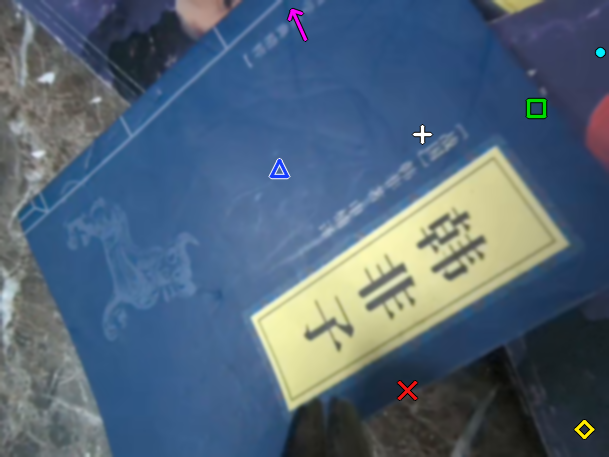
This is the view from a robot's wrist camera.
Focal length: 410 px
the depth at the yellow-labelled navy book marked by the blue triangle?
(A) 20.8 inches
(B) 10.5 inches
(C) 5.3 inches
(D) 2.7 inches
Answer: (C) 5.3 inches
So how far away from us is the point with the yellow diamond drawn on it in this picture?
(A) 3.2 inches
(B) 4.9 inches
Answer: (B) 4.9 inches
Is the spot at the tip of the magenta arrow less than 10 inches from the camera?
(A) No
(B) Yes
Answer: (B) Yes
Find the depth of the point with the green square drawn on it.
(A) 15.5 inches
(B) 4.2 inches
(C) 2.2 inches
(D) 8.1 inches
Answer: (B) 4.2 inches
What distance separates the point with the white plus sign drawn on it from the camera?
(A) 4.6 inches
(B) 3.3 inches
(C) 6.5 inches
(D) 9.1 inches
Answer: (A) 4.6 inches
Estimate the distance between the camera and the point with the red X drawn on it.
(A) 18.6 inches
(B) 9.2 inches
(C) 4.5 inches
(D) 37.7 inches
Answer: (C) 4.5 inches
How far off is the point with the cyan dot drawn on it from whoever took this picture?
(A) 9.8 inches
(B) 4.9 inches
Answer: (B) 4.9 inches
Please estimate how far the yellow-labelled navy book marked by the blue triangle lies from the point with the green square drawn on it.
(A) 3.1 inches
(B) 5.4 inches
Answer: (A) 3.1 inches
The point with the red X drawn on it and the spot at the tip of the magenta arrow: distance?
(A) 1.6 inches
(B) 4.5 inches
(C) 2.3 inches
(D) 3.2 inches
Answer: (B) 4.5 inches
